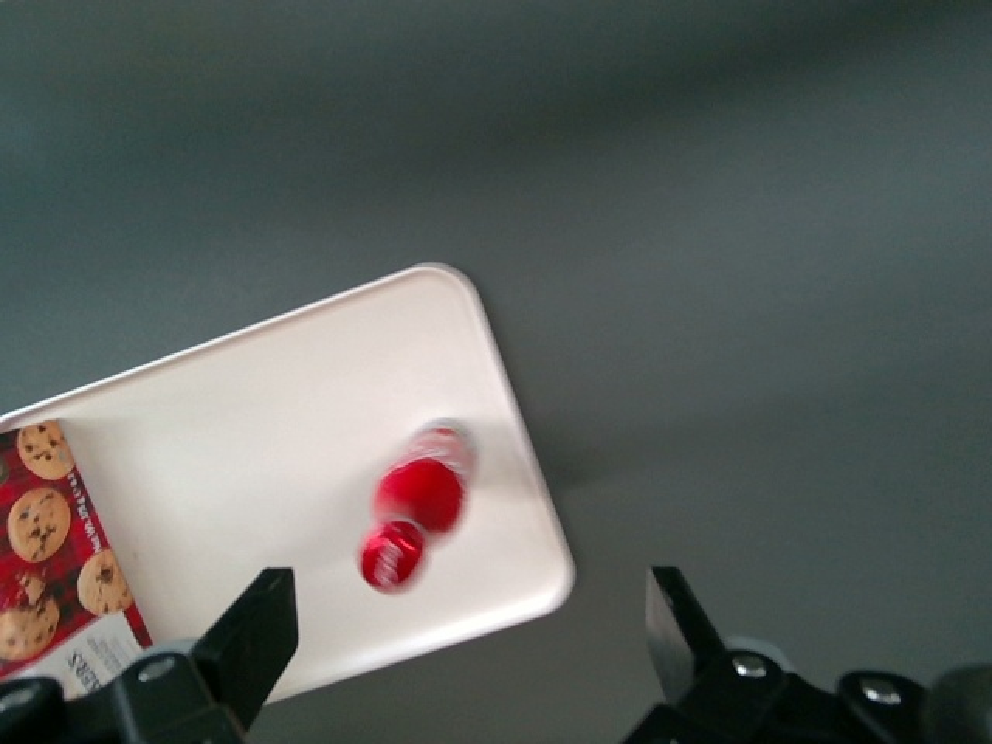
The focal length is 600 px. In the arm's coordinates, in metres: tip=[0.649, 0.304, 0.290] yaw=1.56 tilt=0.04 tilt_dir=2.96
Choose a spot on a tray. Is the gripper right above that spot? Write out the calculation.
Tray: at (233, 451)
Spot straight below the gripper: (489, 408)
Gap right in the image ≈ -0.194 m
Gap up in the image ≈ -0.028 m
Image right, in the arm's axes = (cos(yaw), sin(yaw)) = (cos(1.56), sin(1.56)) = (0.011, 1.000)
Image up, in the arm's axes = (-sin(yaw), cos(yaw)) = (-1.000, 0.011)
Move = gap right × image right + gap up × image up = -0.194 × (0.011, 1.000) + (-0.028) × (-1.000, 0.011) = (0.026, -0.194) m
New position = tip + move = (0.649, 0.304) + (0.026, -0.194) = (0.675, 0.110) m
Distance to move = √(0.026² + (-0.194)²) = 0.196 m
Lined up (within 0.02 m)? 0.196 ≥ 0.02, so no
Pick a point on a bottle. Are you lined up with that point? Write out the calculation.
Bottle: at (414, 509)
Spot straight below the gripper: (489, 408)
Gap right in the image ≈ -0.036 m
Gap up in the image ≈ -0.026 m
Image right, in the arm's axes = (cos(yaw), sin(yaw)) = (cos(1.56), sin(1.56)) = (0.011, 1.000)
Image up, in the arm's axes = (-sin(yaw), cos(yaw)) = (-1.000, 0.011)
Move = gap right × image right + gap up × image up = -0.036 × (0.011, 1.000) + (-0.026) × (-1.000, 0.011) = (0.026, -0.036) m
New position = tip + move = (0.649, 0.304) + (0.026, -0.036) = (0.675, 0.268) m
Distance to move = √(0.026² + (-0.036)²) = 0.044 m
Lined up (within 0.02 m)? 0.044 ≥ 0.02, so no
